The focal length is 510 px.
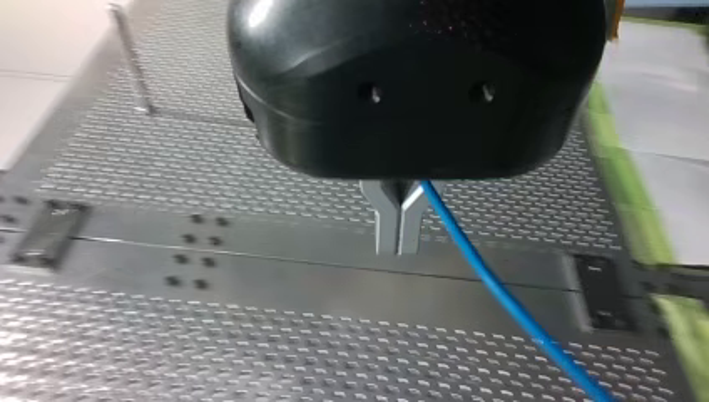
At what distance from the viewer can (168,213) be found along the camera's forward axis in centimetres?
61.5

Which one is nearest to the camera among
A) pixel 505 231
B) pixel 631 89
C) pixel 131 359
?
pixel 131 359

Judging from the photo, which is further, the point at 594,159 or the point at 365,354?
the point at 594,159

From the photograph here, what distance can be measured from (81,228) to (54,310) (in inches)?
4.23

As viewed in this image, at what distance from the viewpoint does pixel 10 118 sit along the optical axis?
172.2 centimetres

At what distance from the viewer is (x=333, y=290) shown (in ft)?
1.83

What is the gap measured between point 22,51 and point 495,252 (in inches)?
74.76

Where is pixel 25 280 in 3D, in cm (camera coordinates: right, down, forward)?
(-35.5, 6.8, 54.1)

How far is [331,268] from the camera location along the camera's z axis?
0.58m

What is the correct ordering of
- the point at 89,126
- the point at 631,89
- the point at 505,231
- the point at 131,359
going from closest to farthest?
the point at 131,359, the point at 505,231, the point at 89,126, the point at 631,89

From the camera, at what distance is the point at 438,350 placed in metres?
0.52

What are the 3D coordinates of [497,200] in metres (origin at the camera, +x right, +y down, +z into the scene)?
(0.180, -0.022, 0.667)

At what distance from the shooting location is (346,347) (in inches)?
20.25

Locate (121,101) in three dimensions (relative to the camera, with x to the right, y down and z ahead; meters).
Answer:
(-0.352, -0.170, 0.750)

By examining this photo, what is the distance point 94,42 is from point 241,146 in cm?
137.0

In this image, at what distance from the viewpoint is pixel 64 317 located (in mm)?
516

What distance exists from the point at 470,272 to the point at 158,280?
348 millimetres

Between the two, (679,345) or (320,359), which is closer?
(320,359)

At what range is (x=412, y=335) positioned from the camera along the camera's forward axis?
1.731 feet

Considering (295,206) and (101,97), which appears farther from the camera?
(101,97)

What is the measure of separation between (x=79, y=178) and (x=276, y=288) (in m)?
0.30

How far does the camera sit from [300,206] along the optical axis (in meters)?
0.64

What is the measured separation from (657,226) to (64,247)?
2.352 ft
